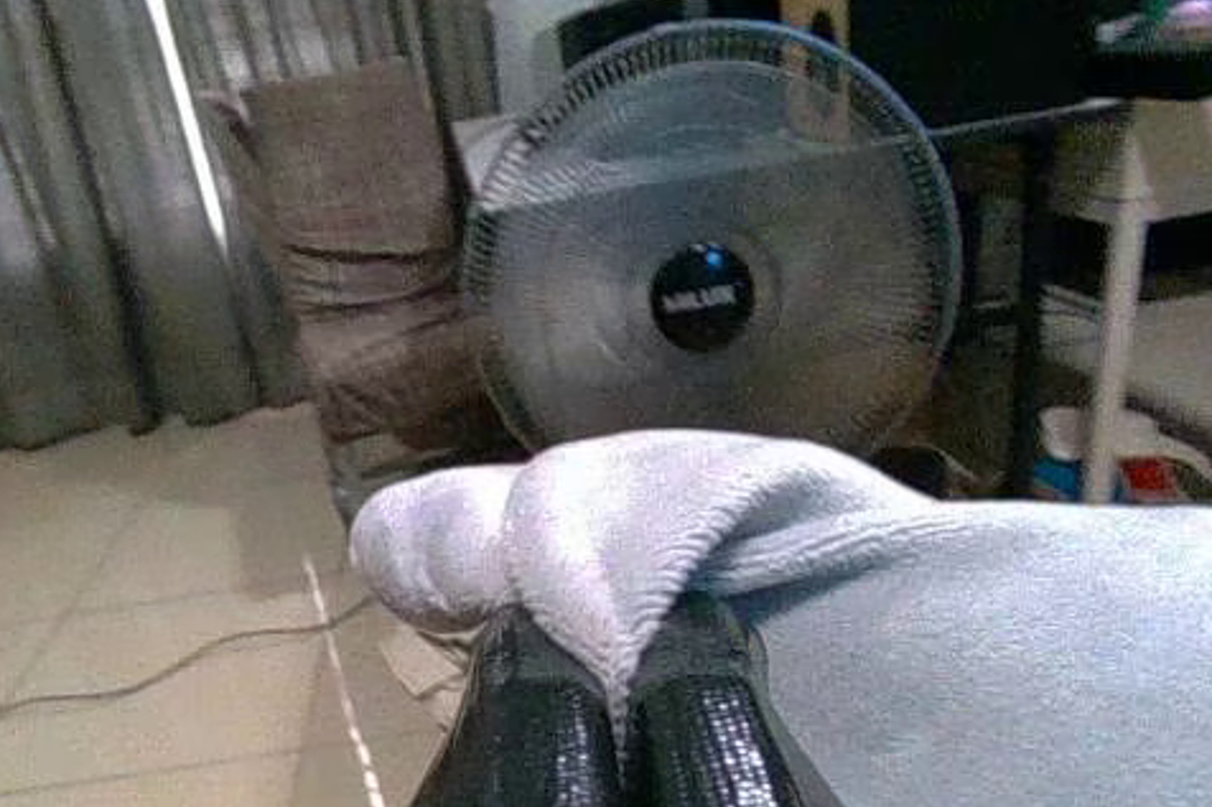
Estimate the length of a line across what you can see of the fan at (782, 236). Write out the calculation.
True size ≈ 43.4 cm
Endpoints: (470, 231), (959, 239)
Size in the image = √((959 - 470)² + (239 - 231)²) = 489 px
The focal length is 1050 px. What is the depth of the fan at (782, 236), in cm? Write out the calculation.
Depth = focal length · true size / size in the image = 1050 · 43.4 / 489 = 93.2 cm
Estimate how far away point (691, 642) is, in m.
0.081
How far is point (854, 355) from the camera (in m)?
0.955
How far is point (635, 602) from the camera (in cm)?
8.4
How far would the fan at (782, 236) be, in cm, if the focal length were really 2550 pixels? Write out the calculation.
Depth = focal length · true size / size in the image = 2550 · 43.4 / 489 = 226.3 cm
